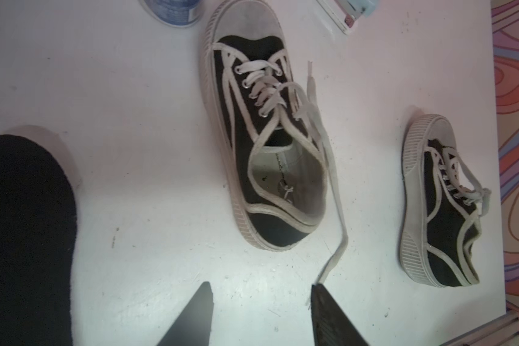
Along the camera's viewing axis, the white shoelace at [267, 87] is 0.186 m out.
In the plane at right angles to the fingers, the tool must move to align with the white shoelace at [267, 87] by 0.008 m to the right and 0.074 m up.
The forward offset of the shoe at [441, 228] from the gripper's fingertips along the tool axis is 0.153 m.
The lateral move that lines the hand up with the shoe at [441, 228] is 0.245 m to the right.
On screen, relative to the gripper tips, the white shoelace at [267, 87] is higher.
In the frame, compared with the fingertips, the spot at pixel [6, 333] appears lower.
